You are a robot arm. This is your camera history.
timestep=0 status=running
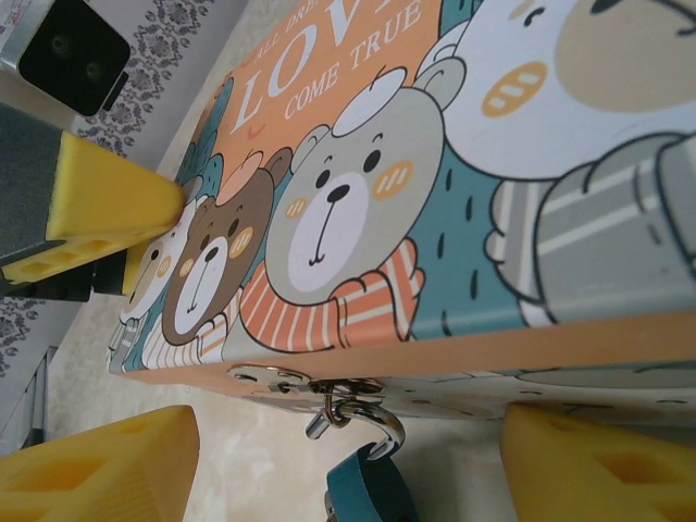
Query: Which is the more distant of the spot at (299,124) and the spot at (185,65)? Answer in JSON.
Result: {"result": "spot at (185,65)"}
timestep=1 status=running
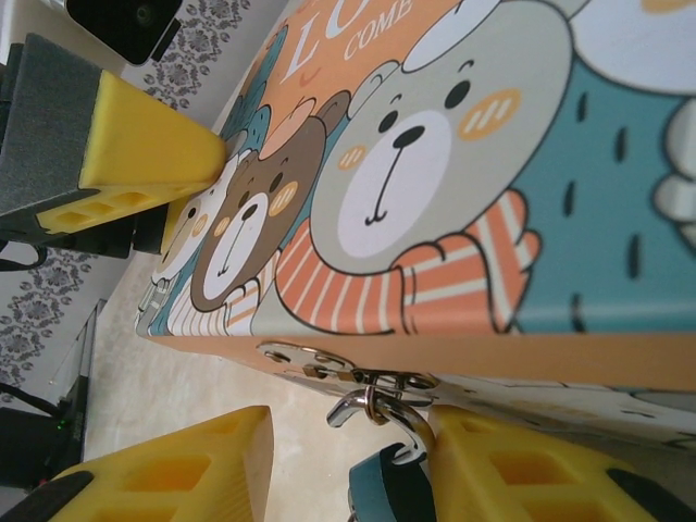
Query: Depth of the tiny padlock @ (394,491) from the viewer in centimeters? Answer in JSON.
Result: {"result_cm": 9.2}
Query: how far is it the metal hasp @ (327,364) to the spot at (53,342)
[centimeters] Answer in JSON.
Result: {"result_cm": 75.2}
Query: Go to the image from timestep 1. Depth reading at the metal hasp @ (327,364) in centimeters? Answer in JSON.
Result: {"result_cm": 7.5}
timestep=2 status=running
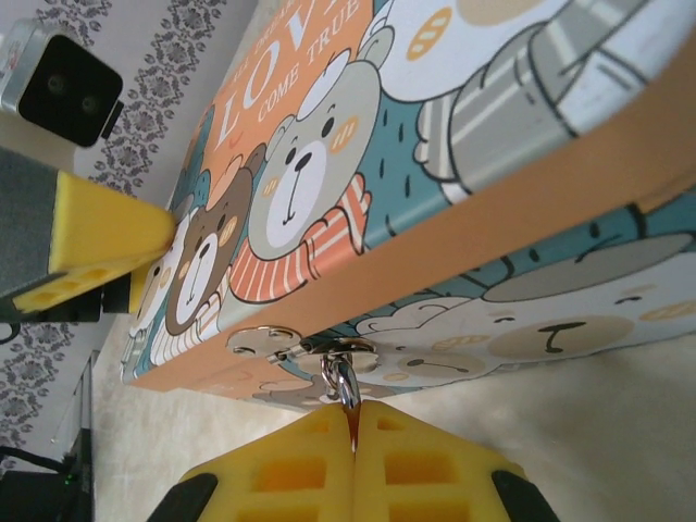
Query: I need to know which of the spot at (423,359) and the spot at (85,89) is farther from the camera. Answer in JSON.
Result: {"result": "spot at (85,89)"}
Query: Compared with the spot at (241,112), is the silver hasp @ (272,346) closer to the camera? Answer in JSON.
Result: {"result": true}
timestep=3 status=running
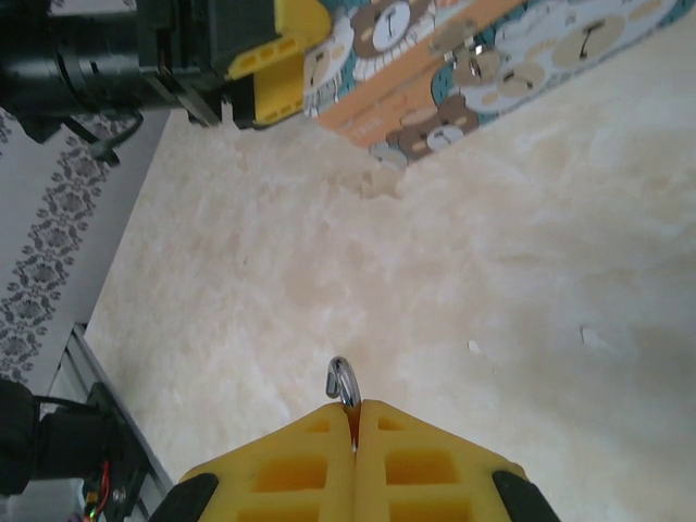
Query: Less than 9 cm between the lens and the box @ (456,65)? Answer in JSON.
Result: {"result": false}
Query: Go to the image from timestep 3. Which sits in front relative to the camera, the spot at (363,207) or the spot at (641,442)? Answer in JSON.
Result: {"result": "spot at (641,442)"}
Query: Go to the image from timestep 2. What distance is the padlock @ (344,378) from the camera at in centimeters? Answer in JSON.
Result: {"result_cm": 9.3}
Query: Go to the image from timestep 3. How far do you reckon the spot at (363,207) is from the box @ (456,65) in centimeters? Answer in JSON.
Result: {"result_cm": 11.4}
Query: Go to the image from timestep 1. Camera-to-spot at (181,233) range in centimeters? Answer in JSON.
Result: {"result_cm": 13.6}
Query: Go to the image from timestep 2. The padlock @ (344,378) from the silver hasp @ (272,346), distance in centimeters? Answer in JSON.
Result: {"result_cm": 1.7}
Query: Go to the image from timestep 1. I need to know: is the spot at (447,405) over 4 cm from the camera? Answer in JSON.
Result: {"result": true}
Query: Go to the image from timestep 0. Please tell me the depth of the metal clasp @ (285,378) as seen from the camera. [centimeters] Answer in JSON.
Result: {"result_cm": 8.9}
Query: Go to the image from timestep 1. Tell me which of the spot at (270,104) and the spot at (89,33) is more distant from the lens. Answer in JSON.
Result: {"result": "spot at (89,33)"}
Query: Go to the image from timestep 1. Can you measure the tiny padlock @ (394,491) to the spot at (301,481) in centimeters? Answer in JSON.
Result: {"result_cm": 7.1}
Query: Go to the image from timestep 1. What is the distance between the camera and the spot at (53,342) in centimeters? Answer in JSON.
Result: {"result_cm": 66.3}
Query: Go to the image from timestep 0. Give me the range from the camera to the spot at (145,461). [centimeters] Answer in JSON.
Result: {"result_cm": 7.0}
